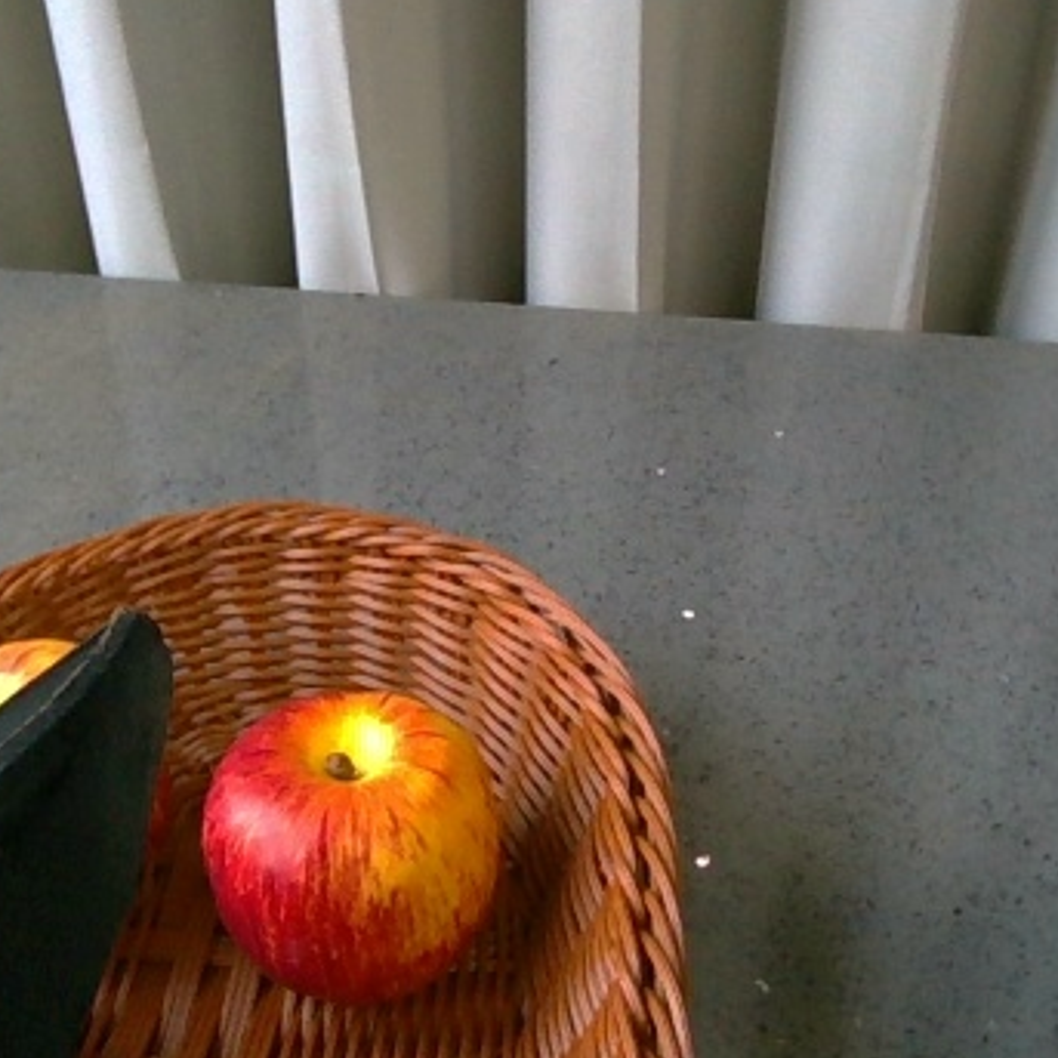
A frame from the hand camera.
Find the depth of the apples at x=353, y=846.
Around 28.3 centimeters.
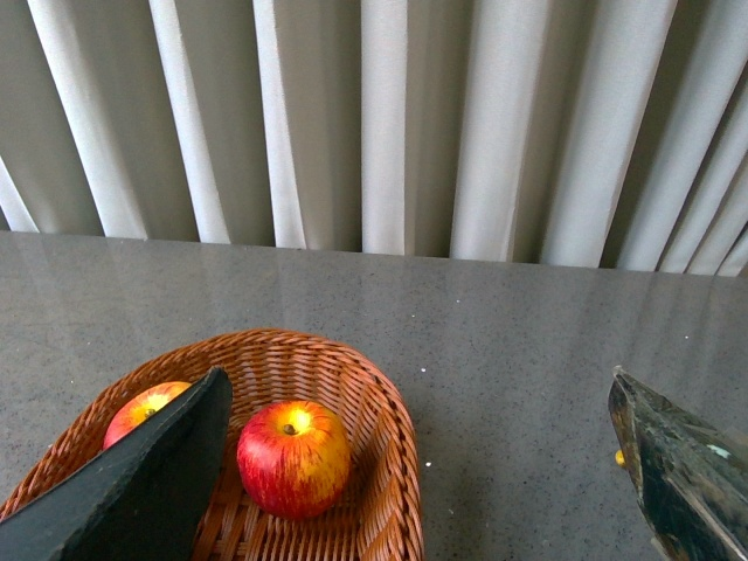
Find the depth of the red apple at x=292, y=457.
Around 28.1 centimeters.
